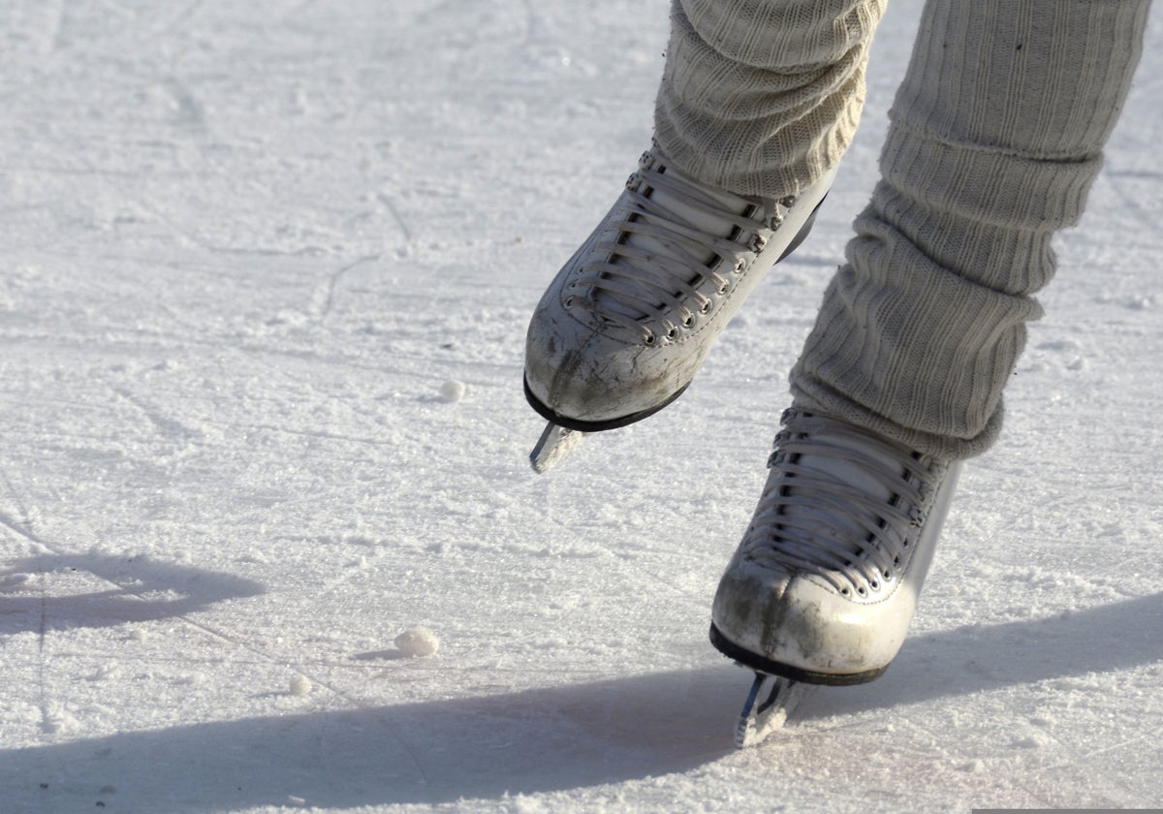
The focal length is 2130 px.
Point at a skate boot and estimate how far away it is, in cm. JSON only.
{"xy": [652, 296], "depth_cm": 116.5}
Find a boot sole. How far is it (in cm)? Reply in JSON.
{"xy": [787, 669], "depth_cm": 103.2}
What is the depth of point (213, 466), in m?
1.357
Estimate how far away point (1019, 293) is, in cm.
106.6
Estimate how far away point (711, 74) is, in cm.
113.9
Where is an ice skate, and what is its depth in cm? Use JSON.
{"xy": [830, 557], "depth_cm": 106.0}
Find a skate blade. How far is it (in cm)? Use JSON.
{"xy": [767, 708], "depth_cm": 106.7}
